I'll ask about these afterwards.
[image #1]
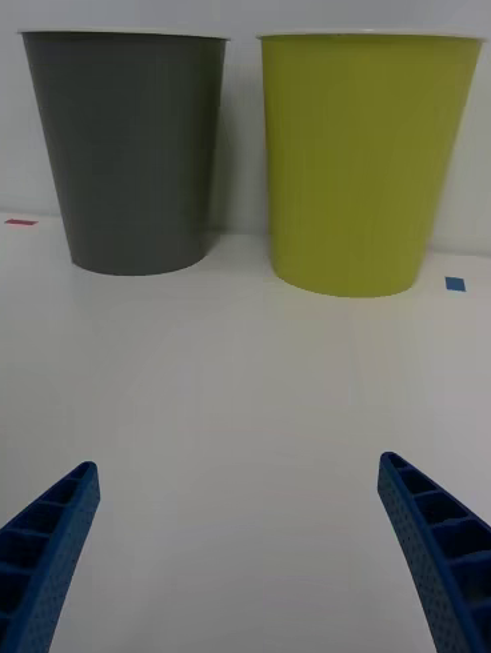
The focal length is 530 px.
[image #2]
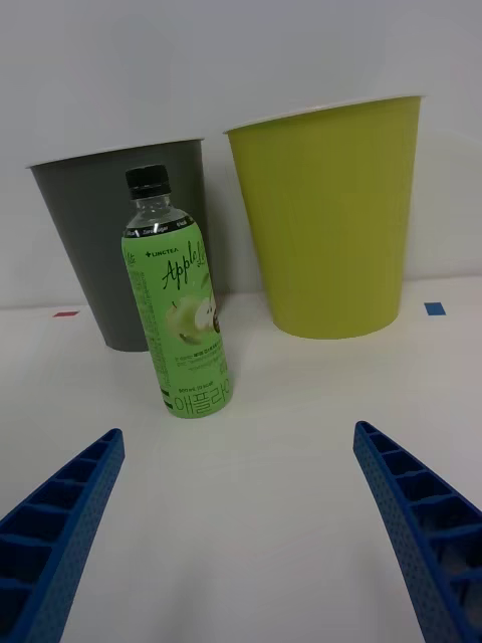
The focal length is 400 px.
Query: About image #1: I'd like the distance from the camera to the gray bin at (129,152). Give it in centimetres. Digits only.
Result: 48.6
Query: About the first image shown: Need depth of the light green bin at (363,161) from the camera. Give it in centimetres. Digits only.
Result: 45.0
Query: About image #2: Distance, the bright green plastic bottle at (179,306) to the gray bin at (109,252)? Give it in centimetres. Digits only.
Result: 17.2
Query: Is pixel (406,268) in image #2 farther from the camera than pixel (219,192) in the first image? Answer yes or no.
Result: no
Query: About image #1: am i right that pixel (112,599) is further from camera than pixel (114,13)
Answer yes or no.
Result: no
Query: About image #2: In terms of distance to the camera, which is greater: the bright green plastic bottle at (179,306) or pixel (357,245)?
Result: pixel (357,245)
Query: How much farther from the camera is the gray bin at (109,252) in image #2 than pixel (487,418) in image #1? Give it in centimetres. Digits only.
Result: 7.9
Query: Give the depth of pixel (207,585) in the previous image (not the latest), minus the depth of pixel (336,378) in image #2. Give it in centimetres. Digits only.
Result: -13.9
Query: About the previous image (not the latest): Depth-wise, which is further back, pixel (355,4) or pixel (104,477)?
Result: pixel (355,4)
